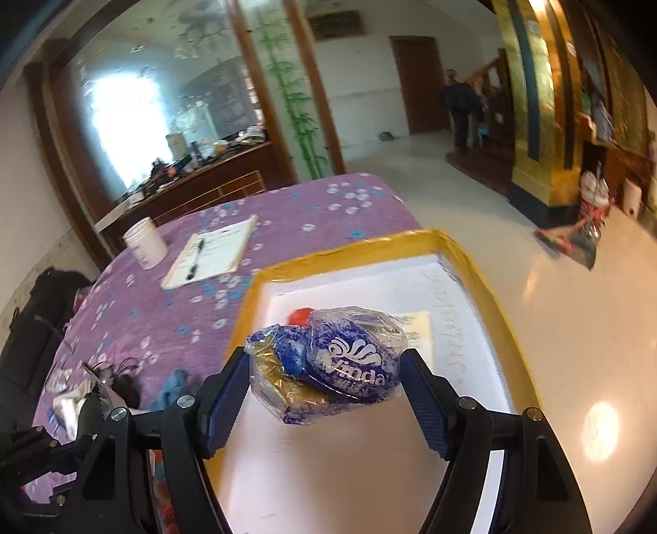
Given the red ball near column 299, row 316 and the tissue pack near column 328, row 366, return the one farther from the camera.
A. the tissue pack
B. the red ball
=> B. the red ball
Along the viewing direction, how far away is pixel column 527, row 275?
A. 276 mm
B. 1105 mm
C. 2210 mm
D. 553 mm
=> B. 1105 mm
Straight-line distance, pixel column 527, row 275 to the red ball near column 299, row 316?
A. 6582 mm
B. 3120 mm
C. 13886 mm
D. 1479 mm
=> D. 1479 mm
